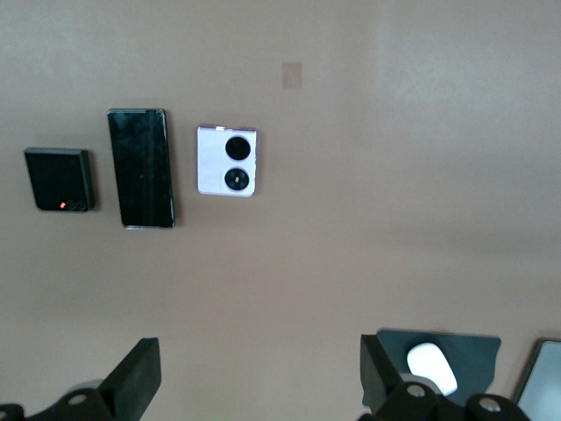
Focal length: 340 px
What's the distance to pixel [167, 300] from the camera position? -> 516 mm
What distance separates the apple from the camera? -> I can't tell, because I don't see any apple.
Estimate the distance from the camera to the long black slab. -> 441 mm
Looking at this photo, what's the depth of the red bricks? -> I don't see any red bricks in this image.
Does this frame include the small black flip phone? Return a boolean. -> true
